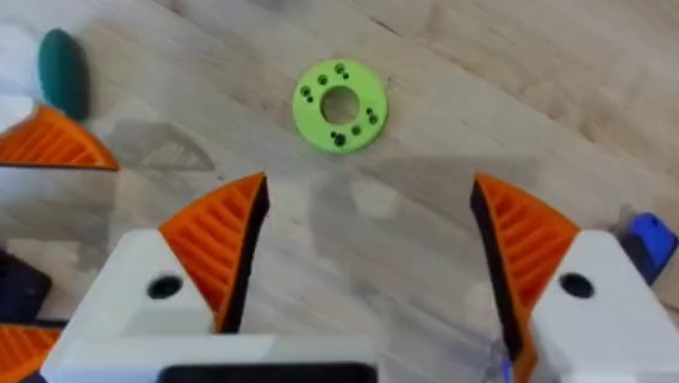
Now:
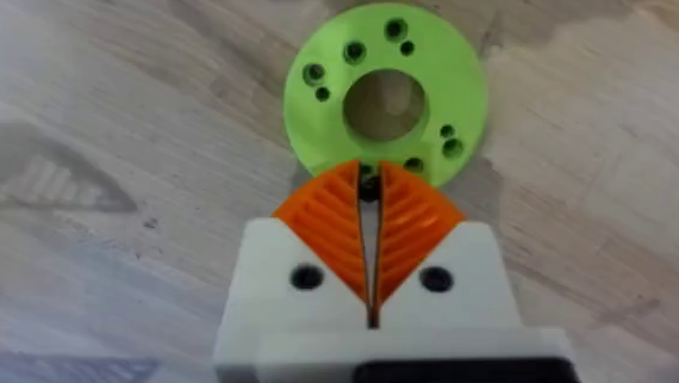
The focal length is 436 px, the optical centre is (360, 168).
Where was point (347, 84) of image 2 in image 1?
[320, 94]
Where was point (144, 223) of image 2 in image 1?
[217, 177]
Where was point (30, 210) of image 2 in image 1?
[158, 169]
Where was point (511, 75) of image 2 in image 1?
[404, 98]
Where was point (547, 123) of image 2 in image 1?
[424, 121]
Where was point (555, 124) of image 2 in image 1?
[429, 122]
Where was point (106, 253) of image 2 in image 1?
[194, 195]
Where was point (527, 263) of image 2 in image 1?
[425, 200]
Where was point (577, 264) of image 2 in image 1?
[452, 200]
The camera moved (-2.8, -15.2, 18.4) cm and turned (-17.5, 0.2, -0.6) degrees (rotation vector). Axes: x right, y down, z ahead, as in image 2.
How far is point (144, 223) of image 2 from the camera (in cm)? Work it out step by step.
Same point in image 1: (217, 177)
Lens distortion: small
Without the rotation = (217, 177) rotated by (17.5, -0.2, 0.6) degrees = (210, 39)
Shift in y = 39 − 223 = -184 px
Pixels from centre = 39 − 168 = -129 px
Depth = (focal length × move down − pixels from centre × move ahead) / shift = (436 × (-15.2) − (-129) × 18.4) / (-184) = (-6627.2 − (-2373.6)) / (-184) = -4253.6 / (-184) = 23.1 cm
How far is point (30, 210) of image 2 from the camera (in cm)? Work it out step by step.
Same point in image 1: (158, 169)
Lens distortion: small
Without the rotation = (158, 169) rotated by (17.5, -0.2, 0.6) degrees = (147, 29)
Shift in y = 29 − 210 = -181 px
Pixels from centre = 29 − 168 = -139 px
Depth = (focal length × move down − pixels from centre × move ahead) / shift = (436 × (-15.2) − (-139) × 18.4) / (-181) = (-6627.2 − (-2557.6)) / (-181) = -4069.6 / (-181) = 22.5 cm
